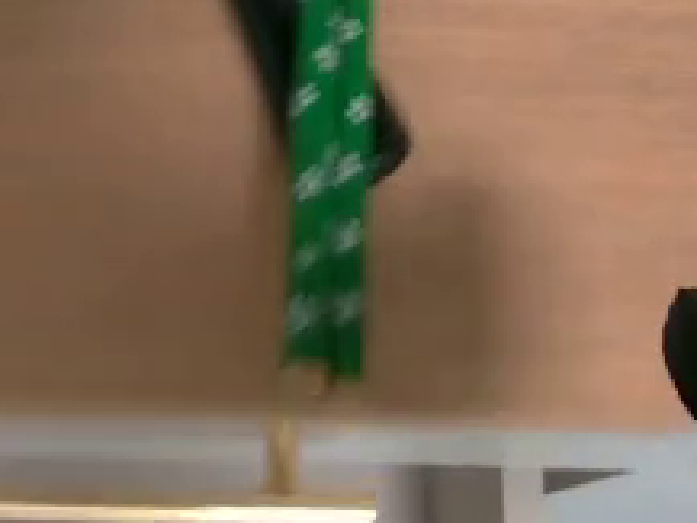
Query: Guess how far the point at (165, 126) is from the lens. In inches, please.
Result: 7.9 inches
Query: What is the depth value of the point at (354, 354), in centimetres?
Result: 18.9 centimetres
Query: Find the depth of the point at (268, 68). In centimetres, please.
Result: 20.3 centimetres
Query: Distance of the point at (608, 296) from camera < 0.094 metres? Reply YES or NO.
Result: NO
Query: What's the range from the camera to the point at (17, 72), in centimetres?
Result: 19.8 centimetres
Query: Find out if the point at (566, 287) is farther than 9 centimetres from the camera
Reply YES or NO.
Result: YES
